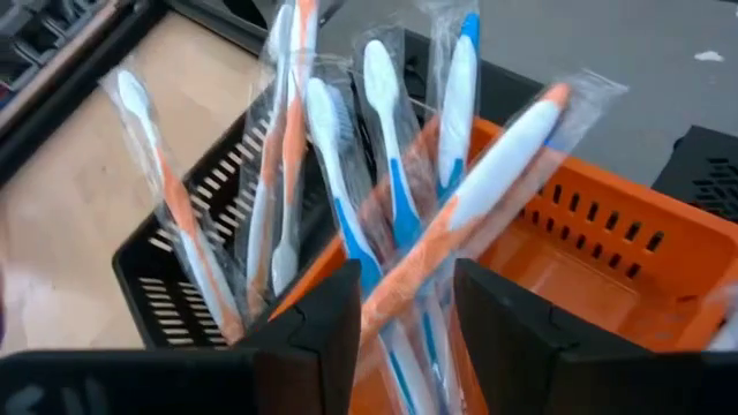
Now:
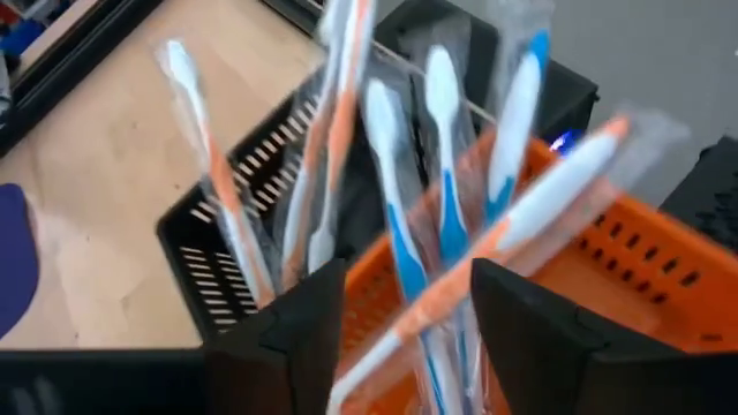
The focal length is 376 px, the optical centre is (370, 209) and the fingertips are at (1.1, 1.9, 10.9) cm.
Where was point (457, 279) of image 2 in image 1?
[412, 267]
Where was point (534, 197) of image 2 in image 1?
[480, 171]
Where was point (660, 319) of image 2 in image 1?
[637, 294]
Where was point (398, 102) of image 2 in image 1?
[338, 97]
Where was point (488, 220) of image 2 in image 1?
[437, 203]
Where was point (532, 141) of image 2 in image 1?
[476, 119]
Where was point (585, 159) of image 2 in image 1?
[528, 125]
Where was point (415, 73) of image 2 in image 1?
[355, 75]
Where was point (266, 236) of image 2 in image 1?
[228, 258]
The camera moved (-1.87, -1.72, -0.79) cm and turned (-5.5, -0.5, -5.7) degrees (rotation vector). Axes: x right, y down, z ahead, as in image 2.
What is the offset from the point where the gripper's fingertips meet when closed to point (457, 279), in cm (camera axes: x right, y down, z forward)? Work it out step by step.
In image 1: (412, 267)
Lens distortion: small
Without the rotation = (412, 267) rotated by (5.5, 0.5, 5.7) degrees = (411, 235)
Parallax in x = 411 − 457 = -46 px
Pixels from centre = 411 − 370 = 41 px
Depth = (focal length × move right − pixels from centre × move ahead) ÷ parallax = (376 × (-1.87) − 41 × (-0.79)) ÷ (-46) = (-703.12 − (-32.39)) ÷ (-46) = -670.73 ÷ (-46) = 14.6 cm
Right of the camera = (x − centre x) × depth ÷ focal length = (457 − 370) × 14.6 ÷ 376 = 3.4 cm
Down from the camera = (y − centre y) × depth ÷ focal length = (279 − 209) × 14.6 ÷ 376 = 2.7 cm
Offset = (right, down, depth) − fingertips = (3.4, 2.7, 14.6) − (1.1, 1.9, 10.9) = (2.3, 0.8, 3.7) cm
If I closed now, would that point be between the fingertips? no
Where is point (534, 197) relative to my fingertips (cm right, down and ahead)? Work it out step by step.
In image 1: (480, 171)
Lens distortion: small
Without the rotation = (480, 171) rotated by (5.5, 0.5, 5.7) degrees = (490, 146)
Parallax in y = 146 − 197 = -51 px
Pixels from centre = 146 − 209 = -63 px
Depth = (focal length × move down − pixels from centre × move ahead) ÷ parallax = (376 × (-1.72) − (-63) × (-0.79)) ÷ (-51) = (-646.72 − 49.77) ÷ (-51) = -696.49 ÷ (-51) = 13.7 cm
Right of the camera = (x − centre x) × depth ÷ focal length = (534 − 370) × 13.7 ÷ 376 = 6.0 cm
Down from the camera = (y − centre y) × depth ÷ focal length = (197 − 209) × 13.7 ÷ 376 = -0.4 cm
Offset = (right, down, depth) − fingertips = (6.0, -0.4, 13.7) − (1.1, 1.9, 10.9) = (4.9, -2.3, 2.8) cm
If I closed now, would that point be between the fingertips? no
